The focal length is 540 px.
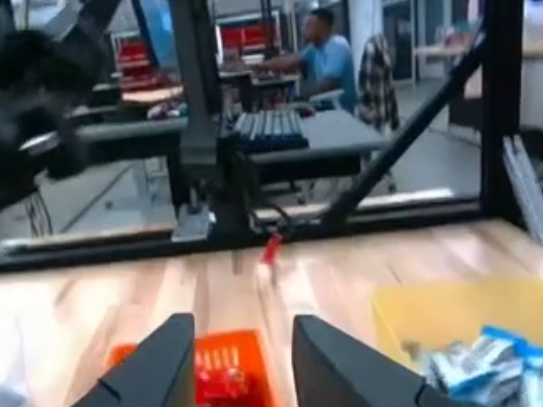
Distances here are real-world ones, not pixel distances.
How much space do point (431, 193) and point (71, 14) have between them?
0.617m

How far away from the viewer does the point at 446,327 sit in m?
0.446

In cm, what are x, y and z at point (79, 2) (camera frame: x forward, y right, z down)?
(52.8, -19.0, -19.9)

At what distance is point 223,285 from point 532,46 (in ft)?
6.880

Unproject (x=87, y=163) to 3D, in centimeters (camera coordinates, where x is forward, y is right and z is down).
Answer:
(38.6, -13.4, -3.0)

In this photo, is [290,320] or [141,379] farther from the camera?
[290,320]

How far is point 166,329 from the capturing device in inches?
3.69

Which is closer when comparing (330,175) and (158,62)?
(158,62)

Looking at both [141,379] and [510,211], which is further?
[510,211]

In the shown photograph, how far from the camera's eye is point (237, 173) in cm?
73.2

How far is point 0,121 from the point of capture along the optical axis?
0.362m

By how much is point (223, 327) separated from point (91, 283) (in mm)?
239

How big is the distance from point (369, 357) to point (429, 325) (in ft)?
1.248

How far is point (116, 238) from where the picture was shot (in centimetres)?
80.2

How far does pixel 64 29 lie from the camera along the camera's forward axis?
0.489 meters

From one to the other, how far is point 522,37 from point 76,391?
2.137ft

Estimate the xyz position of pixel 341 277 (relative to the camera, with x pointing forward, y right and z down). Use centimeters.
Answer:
(63.3, 7.7, 8.5)

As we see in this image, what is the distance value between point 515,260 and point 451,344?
0.247 meters

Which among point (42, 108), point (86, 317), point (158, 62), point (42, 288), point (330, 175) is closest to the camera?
point (42, 108)

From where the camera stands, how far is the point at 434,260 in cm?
66.1

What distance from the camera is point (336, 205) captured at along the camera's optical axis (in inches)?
30.29

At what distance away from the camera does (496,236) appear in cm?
71.6

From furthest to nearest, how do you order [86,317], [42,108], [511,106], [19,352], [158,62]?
[158,62]
[511,106]
[86,317]
[19,352]
[42,108]
